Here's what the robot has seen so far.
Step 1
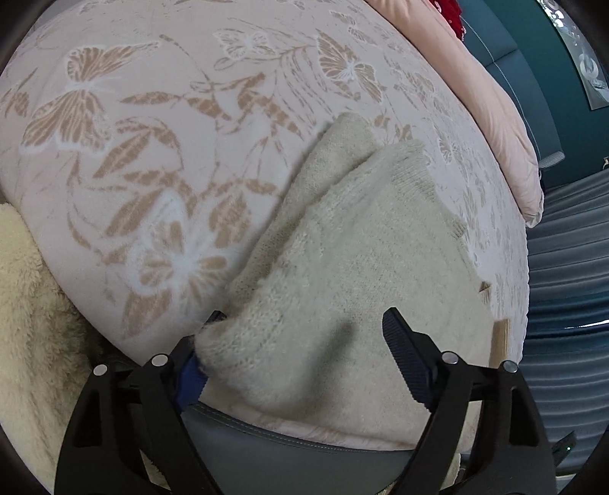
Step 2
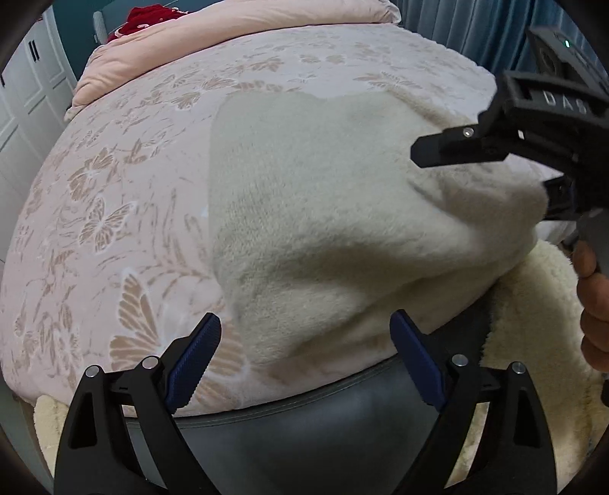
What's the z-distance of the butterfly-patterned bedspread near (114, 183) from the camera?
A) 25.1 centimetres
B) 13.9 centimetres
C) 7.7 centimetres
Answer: A
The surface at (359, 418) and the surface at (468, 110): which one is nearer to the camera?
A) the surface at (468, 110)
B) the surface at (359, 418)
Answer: B
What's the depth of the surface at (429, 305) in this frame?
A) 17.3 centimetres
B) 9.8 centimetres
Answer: A
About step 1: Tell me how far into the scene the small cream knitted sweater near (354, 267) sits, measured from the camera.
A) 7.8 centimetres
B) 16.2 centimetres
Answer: B
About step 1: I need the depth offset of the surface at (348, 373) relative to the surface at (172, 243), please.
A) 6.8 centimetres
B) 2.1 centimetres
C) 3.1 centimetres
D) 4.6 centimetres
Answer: C
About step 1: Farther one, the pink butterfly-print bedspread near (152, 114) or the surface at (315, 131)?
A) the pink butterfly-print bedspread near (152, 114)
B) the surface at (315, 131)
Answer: B
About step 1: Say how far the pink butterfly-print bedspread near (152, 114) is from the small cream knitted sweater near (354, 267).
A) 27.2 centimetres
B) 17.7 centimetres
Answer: B
